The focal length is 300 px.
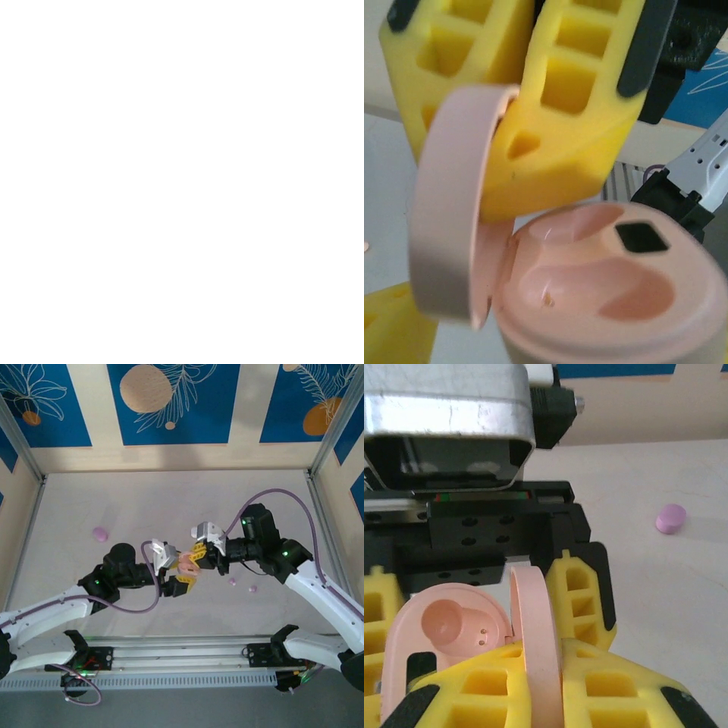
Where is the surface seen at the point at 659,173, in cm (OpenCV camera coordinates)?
(13.8, -1.1, 37.2)

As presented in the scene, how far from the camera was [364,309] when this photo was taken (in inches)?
2.59

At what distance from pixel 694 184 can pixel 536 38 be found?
32.7 cm

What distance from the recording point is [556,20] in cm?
6.1

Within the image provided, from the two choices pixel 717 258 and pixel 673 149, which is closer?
pixel 717 258

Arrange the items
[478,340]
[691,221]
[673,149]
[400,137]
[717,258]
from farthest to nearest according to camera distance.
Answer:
[673,149], [400,137], [717,258], [691,221], [478,340]

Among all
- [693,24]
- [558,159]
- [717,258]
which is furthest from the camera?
[717,258]

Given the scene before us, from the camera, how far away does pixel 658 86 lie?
11.0cm

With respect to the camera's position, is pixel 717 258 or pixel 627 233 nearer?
pixel 627 233

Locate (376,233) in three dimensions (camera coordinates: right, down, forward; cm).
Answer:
(-23.0, 6.9, 38.8)

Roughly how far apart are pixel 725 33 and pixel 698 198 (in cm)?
38.5

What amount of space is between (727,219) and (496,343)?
0.514 meters

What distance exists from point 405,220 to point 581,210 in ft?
1.339

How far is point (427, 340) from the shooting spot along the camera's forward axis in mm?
73

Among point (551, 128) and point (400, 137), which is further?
point (400, 137)

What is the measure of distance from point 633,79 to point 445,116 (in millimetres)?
35

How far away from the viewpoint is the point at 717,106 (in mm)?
616

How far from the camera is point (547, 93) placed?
0.210 feet

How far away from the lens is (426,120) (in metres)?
0.056

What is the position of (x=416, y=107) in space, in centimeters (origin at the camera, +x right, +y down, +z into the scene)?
(-2.5, -1.4, 5.6)

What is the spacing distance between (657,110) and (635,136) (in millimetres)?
583

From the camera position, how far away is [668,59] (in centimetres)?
10.3

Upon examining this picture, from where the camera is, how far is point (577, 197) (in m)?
0.073
